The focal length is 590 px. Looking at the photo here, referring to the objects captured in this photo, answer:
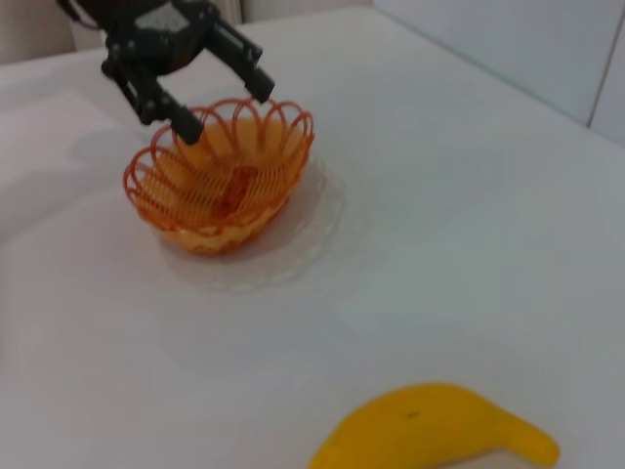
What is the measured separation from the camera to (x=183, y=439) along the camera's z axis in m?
0.294

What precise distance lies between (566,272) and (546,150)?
0.513ft

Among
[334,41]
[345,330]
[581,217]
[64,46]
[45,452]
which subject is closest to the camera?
[45,452]

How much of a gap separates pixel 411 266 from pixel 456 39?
0.388 m

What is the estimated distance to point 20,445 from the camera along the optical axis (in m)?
0.294

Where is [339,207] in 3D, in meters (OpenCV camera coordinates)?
(0.015, -0.021, 0.446)

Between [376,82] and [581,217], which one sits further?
[376,82]

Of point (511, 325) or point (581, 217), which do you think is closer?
point (511, 325)

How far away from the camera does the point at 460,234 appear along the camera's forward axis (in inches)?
16.38

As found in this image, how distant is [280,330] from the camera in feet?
1.143

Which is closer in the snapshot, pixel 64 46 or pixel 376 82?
pixel 376 82

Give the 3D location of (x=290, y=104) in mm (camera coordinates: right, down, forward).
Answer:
(-28, -129, 577)

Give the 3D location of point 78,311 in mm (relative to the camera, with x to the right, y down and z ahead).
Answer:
(-147, 46, 366)

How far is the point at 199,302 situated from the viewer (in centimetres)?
36.9

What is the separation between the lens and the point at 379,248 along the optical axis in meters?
0.406

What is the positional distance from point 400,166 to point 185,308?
0.221m

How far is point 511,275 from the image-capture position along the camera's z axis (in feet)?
1.256

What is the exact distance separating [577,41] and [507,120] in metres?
0.087

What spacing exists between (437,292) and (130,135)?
0.326 meters

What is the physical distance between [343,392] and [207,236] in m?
0.139

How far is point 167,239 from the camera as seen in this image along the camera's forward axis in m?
0.419

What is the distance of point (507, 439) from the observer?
11.00 inches

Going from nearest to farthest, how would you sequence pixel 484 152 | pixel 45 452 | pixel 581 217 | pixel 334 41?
1. pixel 45 452
2. pixel 581 217
3. pixel 484 152
4. pixel 334 41
